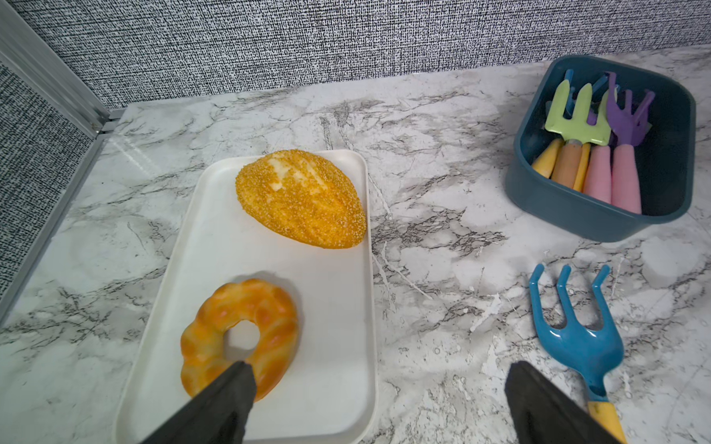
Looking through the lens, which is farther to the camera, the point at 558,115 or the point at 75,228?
the point at 75,228

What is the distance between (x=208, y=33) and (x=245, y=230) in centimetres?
31.2

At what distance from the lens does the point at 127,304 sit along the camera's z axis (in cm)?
29.9

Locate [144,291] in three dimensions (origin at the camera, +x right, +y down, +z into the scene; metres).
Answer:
(-0.224, 0.070, 0.304)

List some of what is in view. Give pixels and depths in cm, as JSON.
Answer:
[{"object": "seeded bread loaf", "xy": [300, 199], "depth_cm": 27.6}, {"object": "white tray", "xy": [335, 351], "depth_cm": 25.0}, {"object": "doughnut", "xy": [240, 334], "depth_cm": 26.4}]

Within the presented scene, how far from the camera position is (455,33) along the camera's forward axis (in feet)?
1.424

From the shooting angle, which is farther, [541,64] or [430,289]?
[541,64]

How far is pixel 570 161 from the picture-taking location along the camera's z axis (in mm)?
271

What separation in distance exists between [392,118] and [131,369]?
0.406 metres

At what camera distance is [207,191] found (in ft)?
1.187

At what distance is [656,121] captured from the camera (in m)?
0.323

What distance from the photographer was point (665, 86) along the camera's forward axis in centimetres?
29.9

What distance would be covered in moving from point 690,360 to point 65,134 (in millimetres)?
826

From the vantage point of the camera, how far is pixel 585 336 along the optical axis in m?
0.227

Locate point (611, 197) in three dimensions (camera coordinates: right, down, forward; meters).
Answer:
(0.259, -0.023, 0.252)

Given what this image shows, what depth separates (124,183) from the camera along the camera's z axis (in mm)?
385

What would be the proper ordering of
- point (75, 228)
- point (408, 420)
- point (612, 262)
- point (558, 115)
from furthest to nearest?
point (75, 228) → point (558, 115) → point (612, 262) → point (408, 420)

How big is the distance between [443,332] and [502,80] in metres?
0.396
